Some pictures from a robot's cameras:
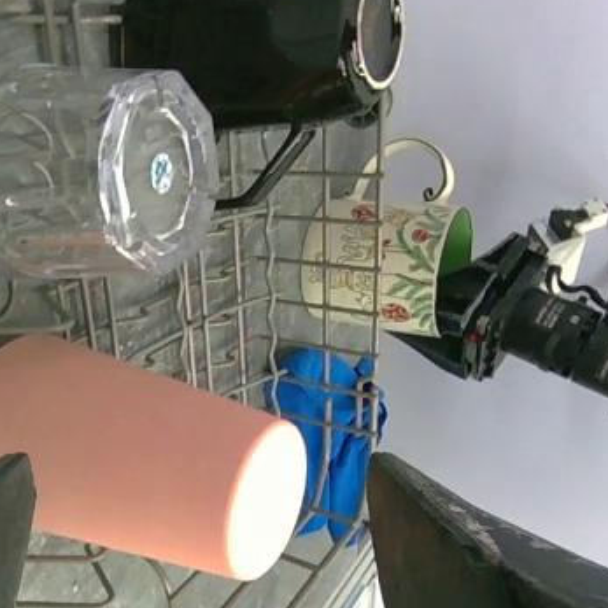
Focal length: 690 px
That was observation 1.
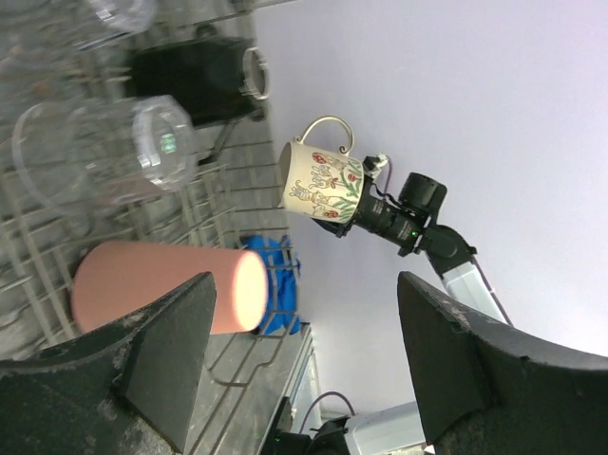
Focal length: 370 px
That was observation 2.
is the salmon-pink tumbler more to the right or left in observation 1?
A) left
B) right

A)

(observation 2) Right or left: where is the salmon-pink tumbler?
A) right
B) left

B)

